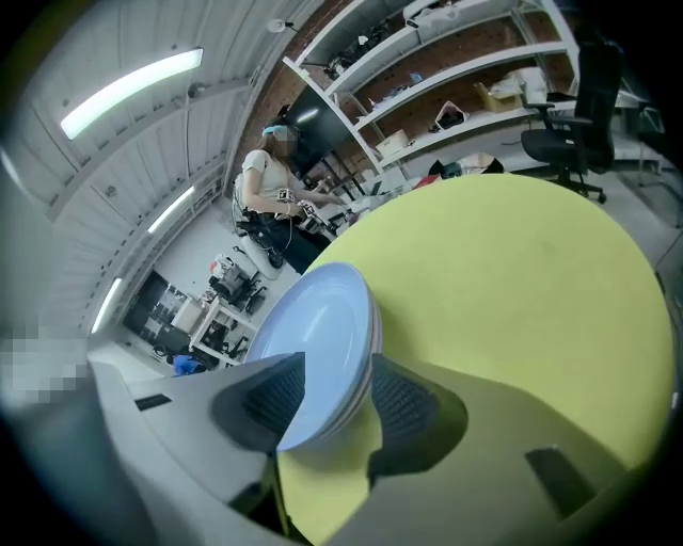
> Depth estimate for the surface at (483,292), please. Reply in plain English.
Roughly 123 millimetres from the viewpoint.
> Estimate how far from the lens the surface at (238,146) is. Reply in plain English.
It's about 2427 millimetres away.
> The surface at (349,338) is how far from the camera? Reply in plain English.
Its depth is about 192 millimetres.
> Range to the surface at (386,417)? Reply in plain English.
Maybe 82 millimetres.
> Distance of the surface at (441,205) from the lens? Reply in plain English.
Depth: 242 millimetres.
